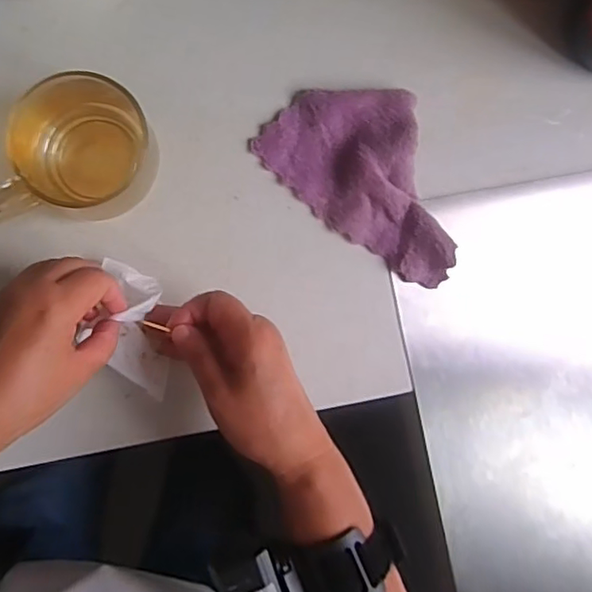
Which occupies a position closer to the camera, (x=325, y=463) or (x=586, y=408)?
(x=325, y=463)

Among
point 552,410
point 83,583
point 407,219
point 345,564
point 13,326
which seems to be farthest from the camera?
point 552,410

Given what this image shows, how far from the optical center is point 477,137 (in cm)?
47.1

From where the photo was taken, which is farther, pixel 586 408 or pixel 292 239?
pixel 586 408

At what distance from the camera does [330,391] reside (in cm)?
45.5

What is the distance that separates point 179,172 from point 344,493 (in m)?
0.240

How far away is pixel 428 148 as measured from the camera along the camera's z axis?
463 millimetres

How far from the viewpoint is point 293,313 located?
446 millimetres

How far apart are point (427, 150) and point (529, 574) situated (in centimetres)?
32.7

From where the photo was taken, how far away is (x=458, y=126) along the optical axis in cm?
46.9

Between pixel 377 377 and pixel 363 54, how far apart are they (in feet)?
0.852

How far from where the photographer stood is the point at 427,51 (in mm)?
463

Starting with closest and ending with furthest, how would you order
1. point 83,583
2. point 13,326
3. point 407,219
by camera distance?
point 13,326
point 83,583
point 407,219

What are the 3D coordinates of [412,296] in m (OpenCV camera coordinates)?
(0.088, -0.005, 0.459)

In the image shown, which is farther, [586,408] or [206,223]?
[586,408]

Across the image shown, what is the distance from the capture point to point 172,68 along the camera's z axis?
410 mm

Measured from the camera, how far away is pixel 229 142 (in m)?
0.423

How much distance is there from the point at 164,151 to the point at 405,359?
0.245 meters

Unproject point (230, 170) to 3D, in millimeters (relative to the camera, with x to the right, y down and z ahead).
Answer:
(-52, -99, 423)

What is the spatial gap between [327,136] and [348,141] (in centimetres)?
1.6

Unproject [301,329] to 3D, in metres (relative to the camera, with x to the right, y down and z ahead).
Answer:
(0.002, 0.022, 0.450)

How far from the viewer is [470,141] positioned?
0.470m

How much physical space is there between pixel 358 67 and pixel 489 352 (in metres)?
0.248
